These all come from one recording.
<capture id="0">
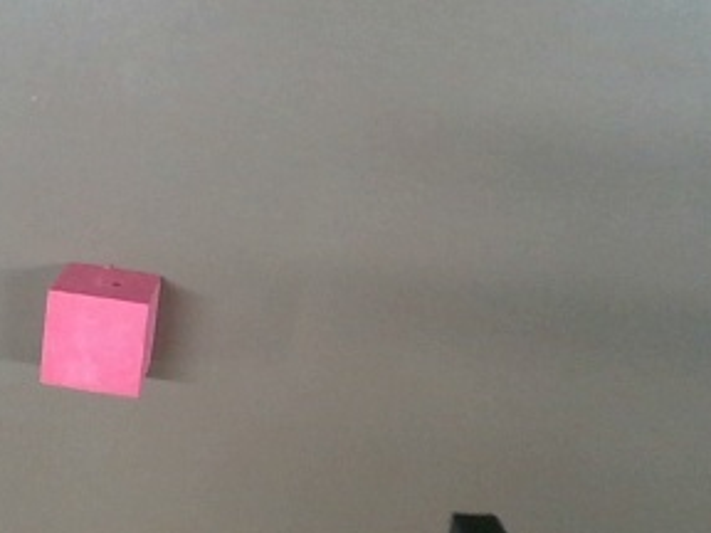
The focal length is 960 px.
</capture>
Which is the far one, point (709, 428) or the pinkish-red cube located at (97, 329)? Point (709, 428).
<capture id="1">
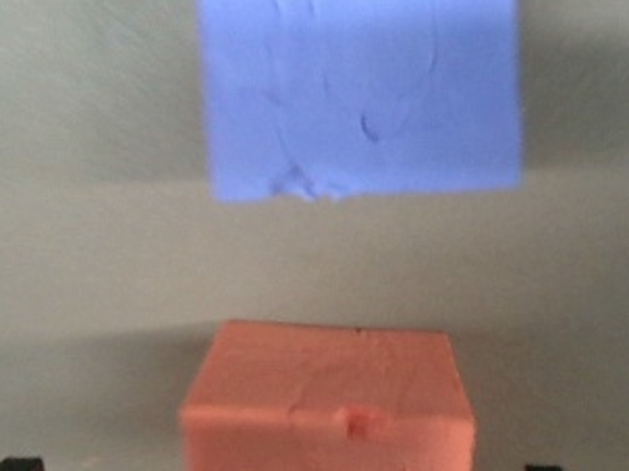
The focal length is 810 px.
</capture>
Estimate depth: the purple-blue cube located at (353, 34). 15.8 centimeters.
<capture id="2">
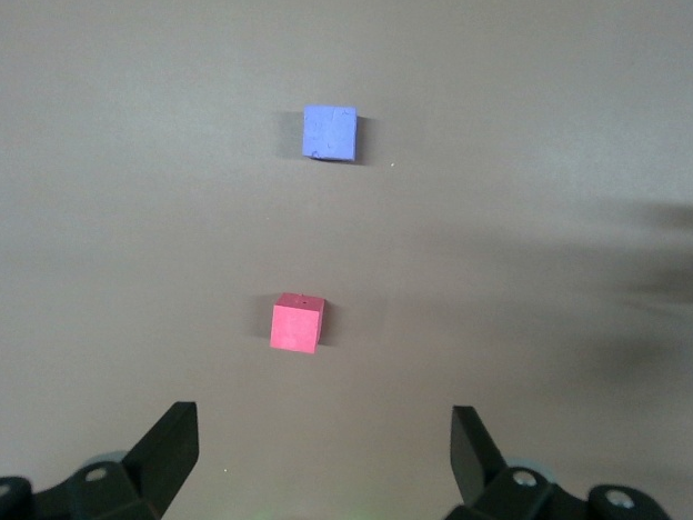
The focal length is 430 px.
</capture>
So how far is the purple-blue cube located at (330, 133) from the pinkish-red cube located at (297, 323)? 24.0 centimeters.
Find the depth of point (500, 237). 57.9 centimeters.
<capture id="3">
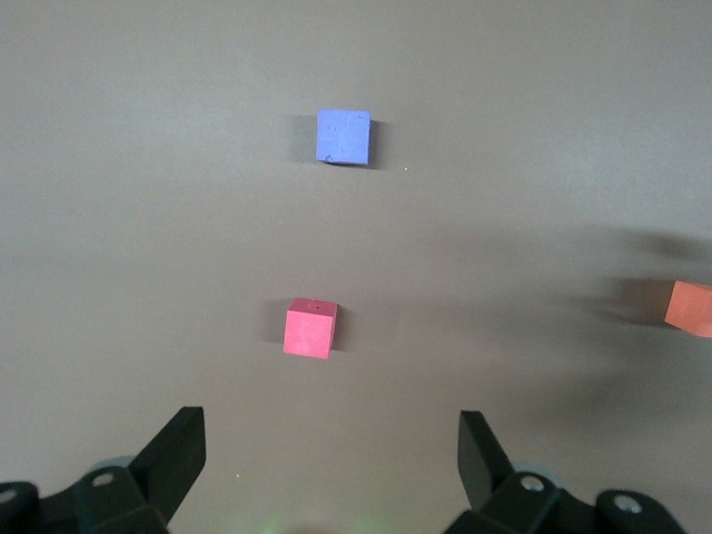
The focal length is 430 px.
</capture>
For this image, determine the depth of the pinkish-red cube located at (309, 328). 55.6 centimeters.
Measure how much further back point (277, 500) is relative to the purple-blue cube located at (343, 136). 17.1 centimeters.
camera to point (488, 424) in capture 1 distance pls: 23.6 centimeters.
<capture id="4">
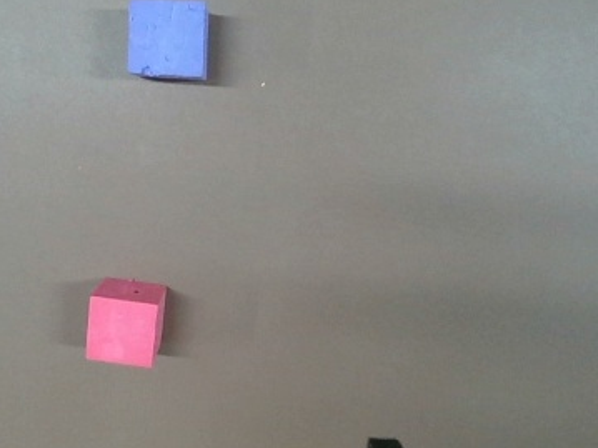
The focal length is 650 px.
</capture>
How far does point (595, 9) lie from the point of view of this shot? 59.0 centimeters.
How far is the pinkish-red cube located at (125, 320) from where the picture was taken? 54.6 centimeters.
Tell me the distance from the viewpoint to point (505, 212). 61.5 centimeters.
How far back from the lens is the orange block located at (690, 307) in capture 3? 55.0 centimeters.
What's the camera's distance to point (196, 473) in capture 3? 14.6 centimeters.
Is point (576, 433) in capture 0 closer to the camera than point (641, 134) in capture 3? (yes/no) No.
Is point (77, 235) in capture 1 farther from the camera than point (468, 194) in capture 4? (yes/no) No.
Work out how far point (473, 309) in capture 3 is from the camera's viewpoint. 60.0 centimeters.
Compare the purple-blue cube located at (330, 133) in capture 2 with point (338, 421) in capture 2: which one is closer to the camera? The purple-blue cube located at (330, 133) in capture 2.
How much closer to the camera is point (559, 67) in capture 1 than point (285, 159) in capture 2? 36.3 centimeters.
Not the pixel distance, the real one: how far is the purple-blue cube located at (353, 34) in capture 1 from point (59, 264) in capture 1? 11.7 centimeters.
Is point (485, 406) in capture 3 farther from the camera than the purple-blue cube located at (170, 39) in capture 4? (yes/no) Yes.
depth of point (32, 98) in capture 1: 21.8 centimeters.
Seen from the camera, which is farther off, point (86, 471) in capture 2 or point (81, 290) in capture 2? Point (81, 290) in capture 2.
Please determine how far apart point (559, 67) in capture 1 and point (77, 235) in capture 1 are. 14.0 centimeters.
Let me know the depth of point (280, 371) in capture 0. 62.3 centimeters.
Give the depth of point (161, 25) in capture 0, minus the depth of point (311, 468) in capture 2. -10.1 centimeters.
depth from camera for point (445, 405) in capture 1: 18.1 centimeters.
